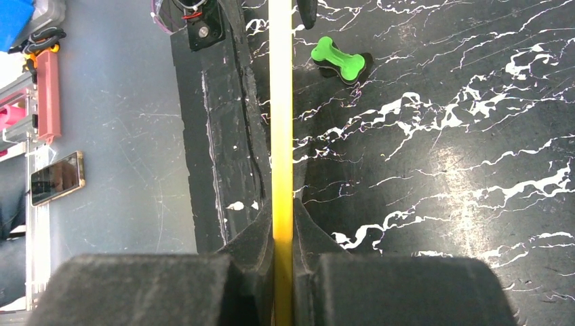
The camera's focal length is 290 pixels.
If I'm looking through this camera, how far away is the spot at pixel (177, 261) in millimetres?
It's 35 mm away.
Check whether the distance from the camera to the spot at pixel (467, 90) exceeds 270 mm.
Yes.
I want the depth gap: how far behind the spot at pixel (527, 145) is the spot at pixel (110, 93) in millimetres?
Estimated 277 mm.
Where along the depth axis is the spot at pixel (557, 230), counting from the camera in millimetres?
Looks like 295 mm.
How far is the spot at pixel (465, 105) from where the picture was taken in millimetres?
That's 340 mm.
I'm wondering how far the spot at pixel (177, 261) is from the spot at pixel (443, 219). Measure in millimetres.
Best guess: 361 mm.
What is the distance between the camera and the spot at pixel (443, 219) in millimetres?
It's about 336 mm away.
